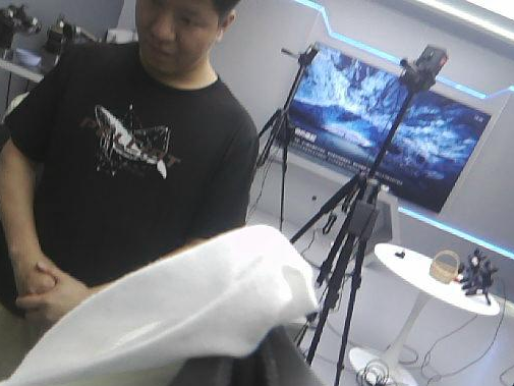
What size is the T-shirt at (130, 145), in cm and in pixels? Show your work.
True size ≈ 41.9 cm
Opposite edges: (88, 46), (174, 248)
Apparent size = √((174 - 88)² + (248 - 46)²) = 220 px
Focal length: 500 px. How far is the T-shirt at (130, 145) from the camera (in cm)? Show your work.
Distance = focal length × true size / apparent size = 500 × 41.9 / 220 = 95.2 cm
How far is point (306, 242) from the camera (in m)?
2.064
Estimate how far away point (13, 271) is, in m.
1.011
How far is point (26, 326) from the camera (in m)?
1.084
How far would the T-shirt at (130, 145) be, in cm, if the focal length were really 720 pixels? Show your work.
Distance = focal length × true size / apparent size = 720 × 41.9 / 220 = 137.1 cm
